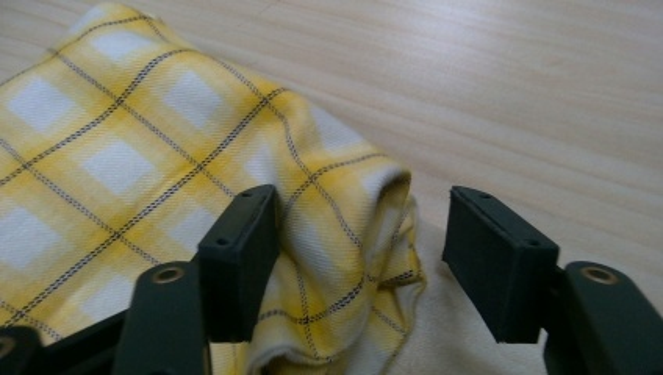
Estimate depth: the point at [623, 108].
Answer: about 13.6 cm
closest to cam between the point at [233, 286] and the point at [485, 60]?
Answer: the point at [233, 286]
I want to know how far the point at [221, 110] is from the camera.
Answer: about 9.5 cm
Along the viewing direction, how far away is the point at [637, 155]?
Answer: about 12.7 cm
